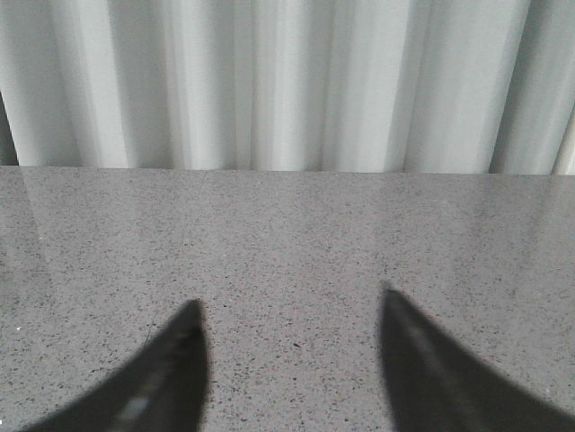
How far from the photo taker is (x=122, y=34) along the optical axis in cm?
57.8

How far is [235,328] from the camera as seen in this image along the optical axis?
0.383 metres

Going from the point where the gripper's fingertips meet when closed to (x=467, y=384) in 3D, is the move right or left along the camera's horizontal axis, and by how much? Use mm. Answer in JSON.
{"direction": "right", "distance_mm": 27}

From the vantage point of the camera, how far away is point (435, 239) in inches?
20.60

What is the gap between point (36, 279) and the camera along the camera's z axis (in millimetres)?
433

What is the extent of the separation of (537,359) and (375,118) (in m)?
0.399

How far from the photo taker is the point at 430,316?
0.406 metres

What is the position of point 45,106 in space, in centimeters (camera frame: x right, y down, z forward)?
(-34.2, -14.1, 63.8)

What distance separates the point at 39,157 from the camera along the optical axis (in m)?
0.661

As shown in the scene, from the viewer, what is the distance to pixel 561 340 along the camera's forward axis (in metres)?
0.385

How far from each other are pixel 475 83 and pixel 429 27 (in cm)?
10.5

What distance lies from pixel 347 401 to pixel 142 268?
24.4 centimetres

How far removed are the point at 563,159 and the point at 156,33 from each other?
64.5cm

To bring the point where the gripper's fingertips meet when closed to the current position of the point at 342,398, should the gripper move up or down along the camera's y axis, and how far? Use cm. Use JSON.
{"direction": "down", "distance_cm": 10.8}

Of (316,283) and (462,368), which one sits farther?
(316,283)

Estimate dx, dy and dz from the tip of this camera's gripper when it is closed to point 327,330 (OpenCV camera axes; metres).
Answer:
(0.034, 0.076, 0.268)

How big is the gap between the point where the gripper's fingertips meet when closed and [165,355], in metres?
0.041

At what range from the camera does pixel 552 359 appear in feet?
1.199

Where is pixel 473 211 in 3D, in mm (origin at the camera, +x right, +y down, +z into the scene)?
(251, 8, 589)

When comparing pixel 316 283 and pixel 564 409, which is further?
pixel 316 283

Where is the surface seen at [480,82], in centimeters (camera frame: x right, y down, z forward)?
(28.3, -17.8, 64.5)

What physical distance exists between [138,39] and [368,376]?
0.507 metres

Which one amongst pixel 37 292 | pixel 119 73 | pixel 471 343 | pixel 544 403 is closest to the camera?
pixel 544 403

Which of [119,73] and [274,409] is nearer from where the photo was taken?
[274,409]

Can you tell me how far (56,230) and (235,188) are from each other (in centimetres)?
23.1

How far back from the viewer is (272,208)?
579mm

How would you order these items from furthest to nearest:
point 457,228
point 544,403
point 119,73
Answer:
point 119,73, point 457,228, point 544,403
